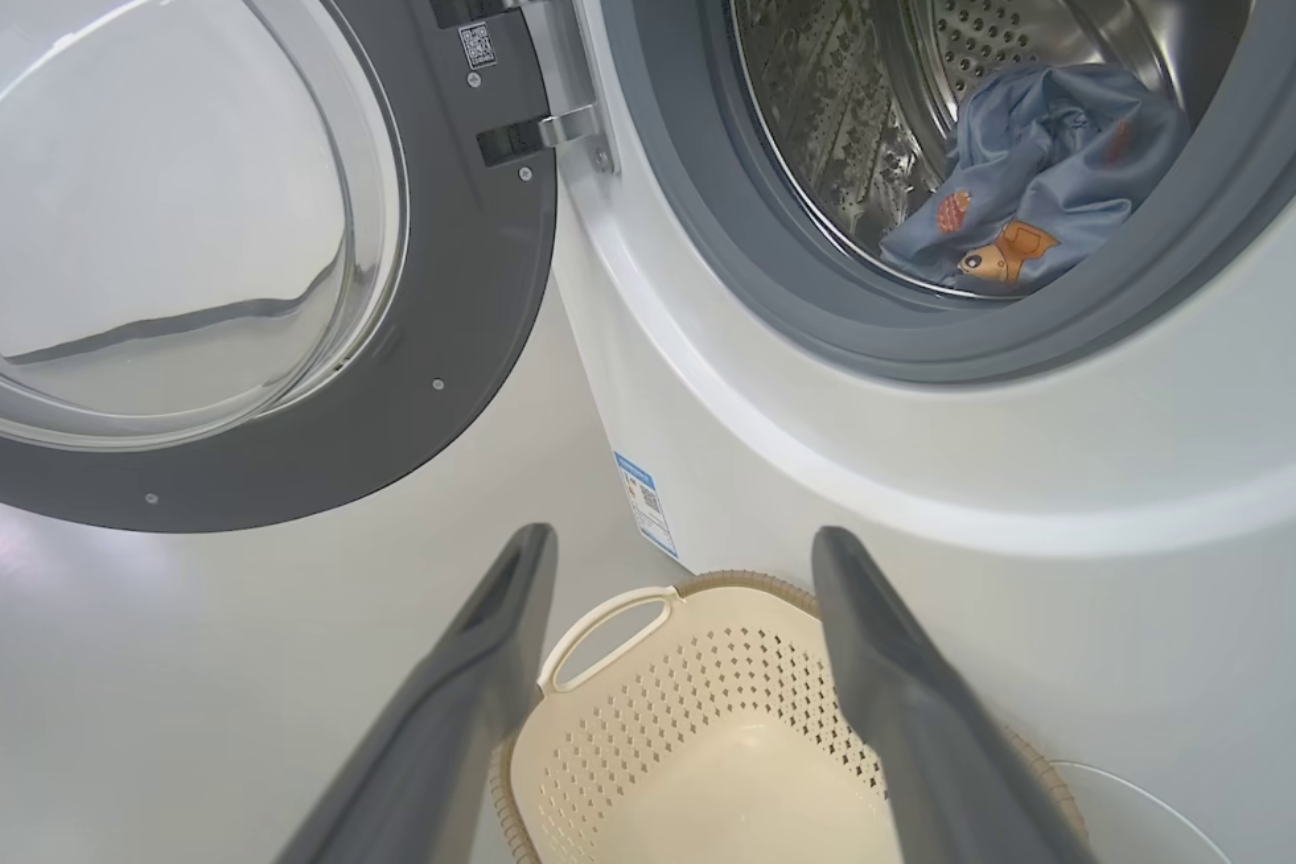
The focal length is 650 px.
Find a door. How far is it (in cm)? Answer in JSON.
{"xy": [151, 229], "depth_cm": 35.8}
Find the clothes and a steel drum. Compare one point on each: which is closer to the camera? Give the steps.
Clothes: pixel (1035, 177), depth ≈ 32.6 cm
Steel drum: pixel (879, 83), depth ≈ 60.3 cm
Comparison: 32.6 < 60.3
Closer to the camera: clothes
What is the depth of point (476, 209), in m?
0.417
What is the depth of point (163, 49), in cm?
32.1
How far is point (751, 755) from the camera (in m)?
0.521
